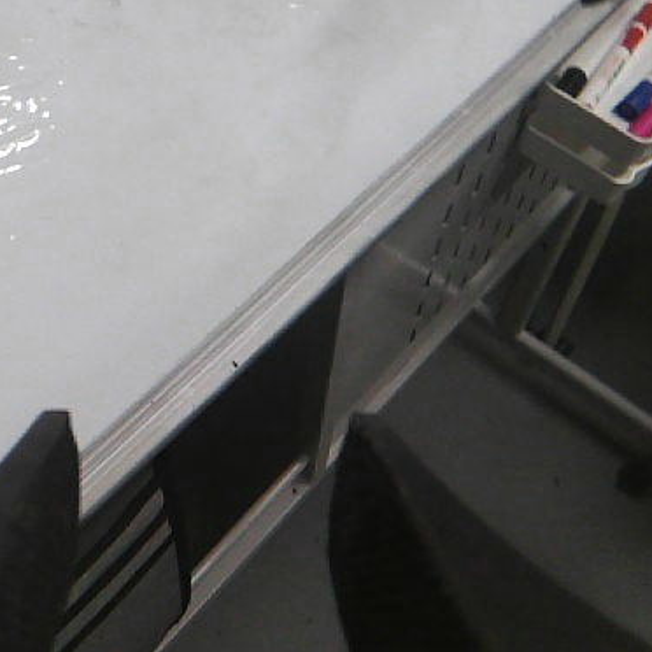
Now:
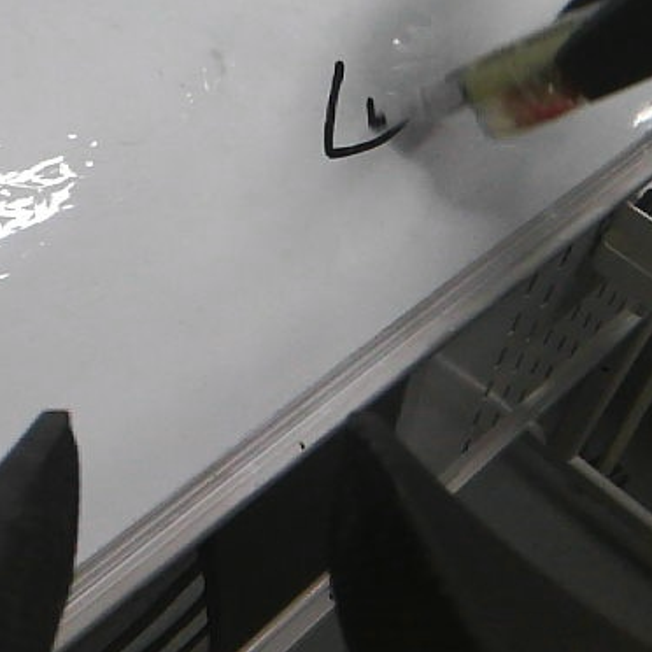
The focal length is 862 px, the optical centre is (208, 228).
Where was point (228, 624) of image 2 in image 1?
[199, 528]
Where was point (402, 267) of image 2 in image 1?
[320, 180]
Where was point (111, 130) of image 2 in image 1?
[8, 75]
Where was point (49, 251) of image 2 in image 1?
out of view
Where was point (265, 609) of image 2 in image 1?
[233, 508]
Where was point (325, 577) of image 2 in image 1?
[288, 472]
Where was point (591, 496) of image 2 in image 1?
[540, 365]
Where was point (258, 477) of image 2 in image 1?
[195, 398]
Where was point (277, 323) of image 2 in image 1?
[201, 249]
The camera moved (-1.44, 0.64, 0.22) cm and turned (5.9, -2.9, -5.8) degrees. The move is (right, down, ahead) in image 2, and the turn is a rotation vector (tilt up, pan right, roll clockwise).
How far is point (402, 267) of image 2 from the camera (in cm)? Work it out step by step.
Same point in image 1: (320, 180)
Lens distortion: small
Corrected for the turn = (320, 180) rotated by (-5.9, 2.9, 5.8) degrees = (365, 283)
Shift in x = 365 − 402 = -37 px
Pixels from centre = 365 − 208 = 157 px
Depth = (focal length × move right − pixels from centre × move ahead) / shift = (862 × (-1.44) − 157 × 0.22) / (-37) = (-1241.28 − 34.54) / (-37) = -1275.82 / (-37) = 34.5 cm
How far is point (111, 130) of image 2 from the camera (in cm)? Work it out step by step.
Same point in image 1: (8, 75)
Lens distortion: small
Corrected for the turn = (8, 75) rotated by (-5.9, 2.9, 5.8) degrees = (67, 149)
Shift in x = 67 − 111 = -44 px
Pixels from centre = 67 − 208 = -141 px
Depth = (focal length × move right − pixels from centre × move ahead) / shift = (862 × (-1.44) − (-141) × 0.22) / (-44) = (-1241.28 − (-31.02)) / (-44) = -1210.26 / (-44) = 27.5 cm
